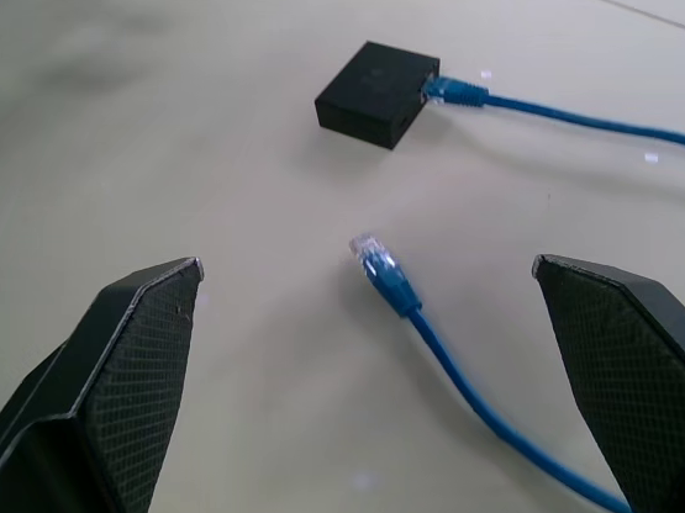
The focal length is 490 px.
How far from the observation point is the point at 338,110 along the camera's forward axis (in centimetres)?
23.5

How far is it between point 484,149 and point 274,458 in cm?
15.9

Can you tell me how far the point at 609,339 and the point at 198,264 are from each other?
76mm

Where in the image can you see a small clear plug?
(368, 250)

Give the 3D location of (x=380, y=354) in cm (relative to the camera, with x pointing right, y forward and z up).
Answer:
(1.4, 17.9, -3.6)

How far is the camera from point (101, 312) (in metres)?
0.071

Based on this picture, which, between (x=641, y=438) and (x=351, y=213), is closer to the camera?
(x=641, y=438)

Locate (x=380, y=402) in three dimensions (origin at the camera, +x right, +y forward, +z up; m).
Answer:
(0.013, 0.169, -0.050)

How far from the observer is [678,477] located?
64 millimetres

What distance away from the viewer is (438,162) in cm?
22.6

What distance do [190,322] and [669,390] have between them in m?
0.078

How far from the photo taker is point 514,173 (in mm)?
216

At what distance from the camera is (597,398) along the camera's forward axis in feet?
0.266

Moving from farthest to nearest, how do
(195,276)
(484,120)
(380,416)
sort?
(484,120), (380,416), (195,276)

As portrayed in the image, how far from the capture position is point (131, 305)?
0.233 ft

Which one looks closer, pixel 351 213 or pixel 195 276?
pixel 195 276

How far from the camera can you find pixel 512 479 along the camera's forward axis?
0.485 feet

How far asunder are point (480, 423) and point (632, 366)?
9.4cm
